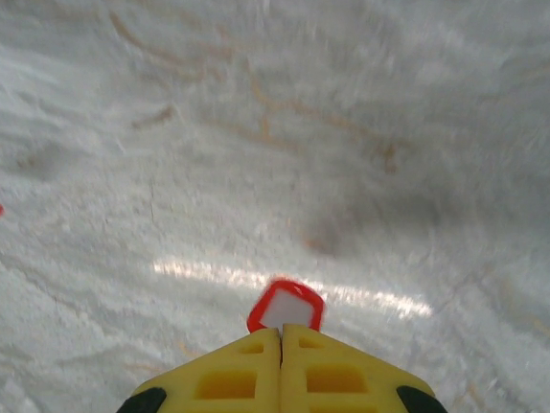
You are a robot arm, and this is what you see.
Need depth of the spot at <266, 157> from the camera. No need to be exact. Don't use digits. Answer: sixteen centimetres
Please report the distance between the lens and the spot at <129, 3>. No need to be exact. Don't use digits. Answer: sixteen centimetres
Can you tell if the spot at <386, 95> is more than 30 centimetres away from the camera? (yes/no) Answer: no
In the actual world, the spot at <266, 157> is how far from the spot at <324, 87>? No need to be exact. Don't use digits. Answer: four centimetres
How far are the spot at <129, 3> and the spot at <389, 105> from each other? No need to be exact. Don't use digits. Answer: twelve centimetres
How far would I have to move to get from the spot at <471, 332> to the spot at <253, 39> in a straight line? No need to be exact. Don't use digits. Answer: fifteen centimetres
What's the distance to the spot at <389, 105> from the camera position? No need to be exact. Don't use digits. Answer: fourteen centimetres
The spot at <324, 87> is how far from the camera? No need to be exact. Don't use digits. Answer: fifteen centimetres
